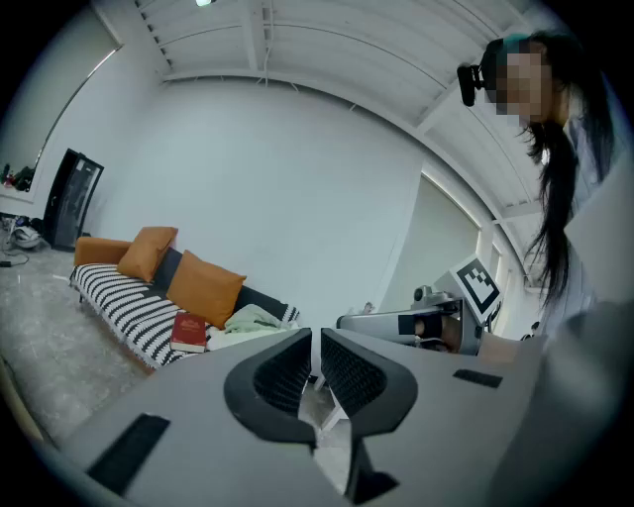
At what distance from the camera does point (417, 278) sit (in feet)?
4.431

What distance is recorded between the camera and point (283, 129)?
116.7cm

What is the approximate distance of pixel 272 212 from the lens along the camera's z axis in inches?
44.39

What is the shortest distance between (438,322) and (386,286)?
122.1 cm

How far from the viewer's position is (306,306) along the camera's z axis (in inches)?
44.84

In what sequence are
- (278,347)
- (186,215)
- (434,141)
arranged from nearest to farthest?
(278,347), (186,215), (434,141)

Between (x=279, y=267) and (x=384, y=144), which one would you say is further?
(x=384, y=144)

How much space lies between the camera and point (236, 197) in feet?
3.597

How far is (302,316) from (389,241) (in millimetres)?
977

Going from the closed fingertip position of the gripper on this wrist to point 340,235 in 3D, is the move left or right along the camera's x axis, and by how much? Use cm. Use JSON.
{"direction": "right", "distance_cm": 17.0}

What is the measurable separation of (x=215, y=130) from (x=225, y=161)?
49.1 centimetres

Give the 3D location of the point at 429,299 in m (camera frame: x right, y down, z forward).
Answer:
(0.139, 0.056, 0.158)

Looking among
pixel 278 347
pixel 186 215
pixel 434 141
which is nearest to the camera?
pixel 278 347

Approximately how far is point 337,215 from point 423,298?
1085 millimetres

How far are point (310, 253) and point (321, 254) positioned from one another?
0.281ft

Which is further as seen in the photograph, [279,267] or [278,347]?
[279,267]

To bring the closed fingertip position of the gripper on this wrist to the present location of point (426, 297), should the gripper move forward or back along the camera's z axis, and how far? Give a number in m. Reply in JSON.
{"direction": "forward", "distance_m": 0.056}

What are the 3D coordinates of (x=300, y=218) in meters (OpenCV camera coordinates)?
(-0.137, -0.285, 1.152)

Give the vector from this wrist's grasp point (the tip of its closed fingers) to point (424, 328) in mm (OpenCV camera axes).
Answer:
(102, 23, 16)

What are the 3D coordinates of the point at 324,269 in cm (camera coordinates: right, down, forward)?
(4.9, 12.1, 116.2)

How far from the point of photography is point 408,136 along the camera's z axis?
134.7 cm

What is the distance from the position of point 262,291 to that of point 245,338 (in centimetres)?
51.2

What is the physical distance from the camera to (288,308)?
106.9 cm

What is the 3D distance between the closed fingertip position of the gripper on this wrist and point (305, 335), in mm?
25

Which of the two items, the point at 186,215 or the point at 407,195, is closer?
the point at 186,215

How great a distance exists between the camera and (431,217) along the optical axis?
1428 mm

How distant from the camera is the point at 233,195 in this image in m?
1.094
